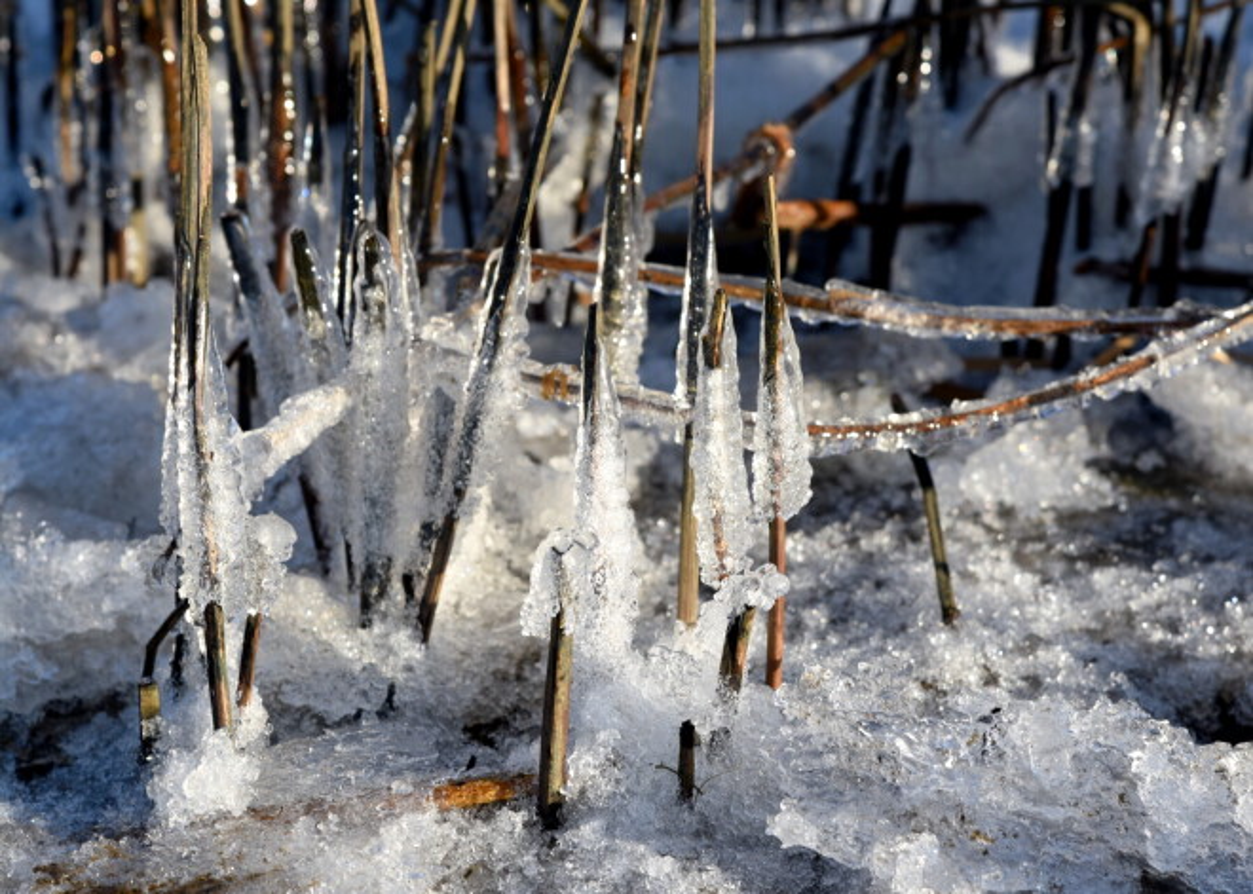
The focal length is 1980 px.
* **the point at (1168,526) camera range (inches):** 43
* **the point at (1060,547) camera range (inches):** 42
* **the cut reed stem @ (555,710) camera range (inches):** 31
